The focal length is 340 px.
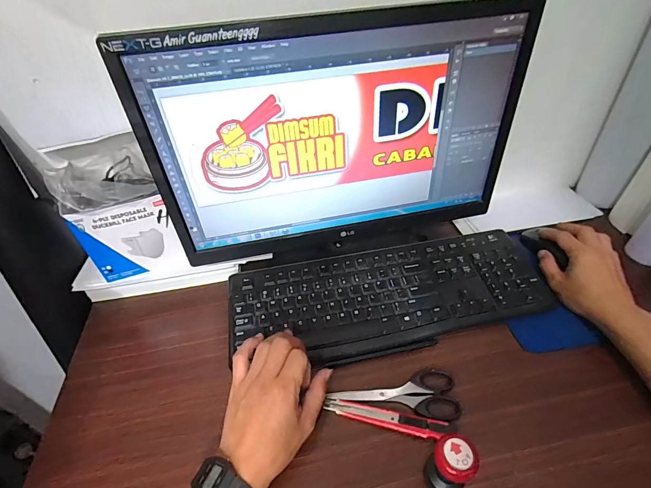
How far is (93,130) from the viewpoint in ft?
1.425

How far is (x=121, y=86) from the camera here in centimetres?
32.0

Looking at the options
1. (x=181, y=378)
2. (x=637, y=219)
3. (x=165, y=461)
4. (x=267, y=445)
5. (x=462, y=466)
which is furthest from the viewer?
(x=637, y=219)

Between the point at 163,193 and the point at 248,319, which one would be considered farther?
the point at 248,319

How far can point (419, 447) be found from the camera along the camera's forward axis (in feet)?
1.148

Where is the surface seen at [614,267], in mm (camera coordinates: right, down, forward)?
(379, 32, 447)

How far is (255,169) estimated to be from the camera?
0.400 meters

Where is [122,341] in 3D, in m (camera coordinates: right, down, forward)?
(-0.279, 0.133, 0.466)

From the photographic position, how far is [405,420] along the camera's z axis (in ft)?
1.206

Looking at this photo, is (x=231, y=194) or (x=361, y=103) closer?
(x=361, y=103)

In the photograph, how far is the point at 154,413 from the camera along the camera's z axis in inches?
15.76

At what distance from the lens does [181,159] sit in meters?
0.375

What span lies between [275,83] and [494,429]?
1.420 feet

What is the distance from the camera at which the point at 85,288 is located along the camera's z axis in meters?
0.488

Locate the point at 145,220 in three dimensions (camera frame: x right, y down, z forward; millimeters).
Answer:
(-235, -31, 446)

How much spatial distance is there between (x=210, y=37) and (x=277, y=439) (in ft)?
1.236

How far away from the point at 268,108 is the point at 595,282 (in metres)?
0.459

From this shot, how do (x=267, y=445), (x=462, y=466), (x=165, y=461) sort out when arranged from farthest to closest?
(x=165, y=461)
(x=267, y=445)
(x=462, y=466)

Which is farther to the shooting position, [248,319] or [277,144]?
[248,319]

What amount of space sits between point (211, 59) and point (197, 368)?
363 millimetres

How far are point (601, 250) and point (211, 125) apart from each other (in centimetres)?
51.9

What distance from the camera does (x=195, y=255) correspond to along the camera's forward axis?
0.459m

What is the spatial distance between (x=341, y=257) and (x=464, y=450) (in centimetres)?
29.6
